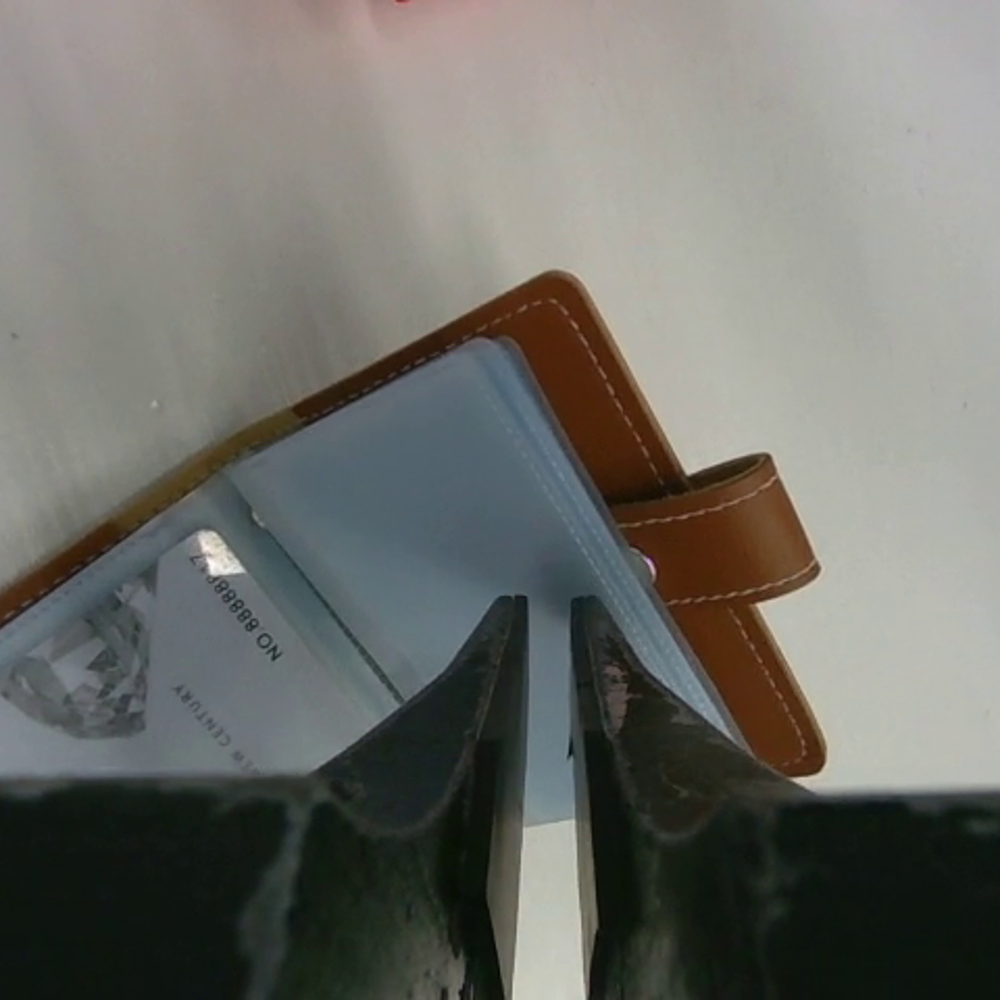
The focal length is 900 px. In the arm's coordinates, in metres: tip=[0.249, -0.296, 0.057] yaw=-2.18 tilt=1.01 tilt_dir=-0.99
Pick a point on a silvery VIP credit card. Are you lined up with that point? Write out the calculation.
Silvery VIP credit card: at (173, 686)
Where the gripper would land if lowered vertically: (434, 595)
Gap right in the picture: about -0.054 m
Gap up in the picture: about -0.012 m
Picture right, in the arm's axes = (cos(yaw), sin(yaw)) = (cos(-2.18), sin(-2.18)) = (-0.572, -0.820)
Picture up, in the arm's axes = (-sin(yaw), cos(yaw)) = (0.820, -0.572)
Move = gap right * picture right + gap up * picture up = -0.054 * (-0.572, -0.820) + (-0.012) * (0.820, -0.572) = (0.021, 0.051) m
Goal = tip + move = (0.249, -0.296) + (0.021, 0.051) = (0.270, -0.245) m
Distance to move = sqrt(0.021^2 + 0.051^2) = 0.055 m
Lined up (within 0.02 m)? 0.055 >= 0.02, so no
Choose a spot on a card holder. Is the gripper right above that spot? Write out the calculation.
Card holder: at (709, 521)
Where the gripper would land if lowered vertically: (434, 595)
Gap right in the picture: about 0.016 m
Gap up in the picture: about 0.016 m
Picture right, in the arm's axes = (cos(yaw), sin(yaw)) = (cos(-2.18), sin(-2.18)) = (-0.572, -0.820)
Picture up, in the arm's axes = (-sin(yaw), cos(yaw)) = (0.820, -0.572)
Move = gap right * picture right + gap up * picture up = 0.016 * (-0.572, -0.820) + 0.016 * (0.820, -0.572) = (0.004, -0.022) m
Goal = tip + move = (0.249, -0.296) + (0.004, -0.022) = (0.253, -0.318) m
Distance to move = sqrt(0.004^2 + (-0.022)^2) = 0.022 m
Lined up (within 0.02 m)? 0.022 >= 0.02, so no
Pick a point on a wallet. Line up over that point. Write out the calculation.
Wallet: at (242, 619)
Where the gripper would land if lowered vertically: (434, 595)
Gap right in the picture: about -0.042 m
Gap up in the picture: about -0.001 m
Picture right, in the arm's axes = (cos(yaw), sin(yaw)) = (cos(-2.18), sin(-2.18)) = (-0.572, -0.820)
Picture up, in the arm's axes = (-sin(yaw), cos(yaw)) = (0.820, -0.572)
Move = gap right * picture right + gap up * picture up = -0.042 * (-0.572, -0.820) + (-0.001) * (0.820, -0.572) = (0.023, 0.035) m
Goal = tip + move = (0.249, -0.296) + (0.023, 0.035) = (0.272, -0.261) m
Distance to move = sqrt(0.023^2 + 0.035^2) = 0.042 m
Lined up before moving (within 0.02 m)? 0.042 >= 0.02, so no
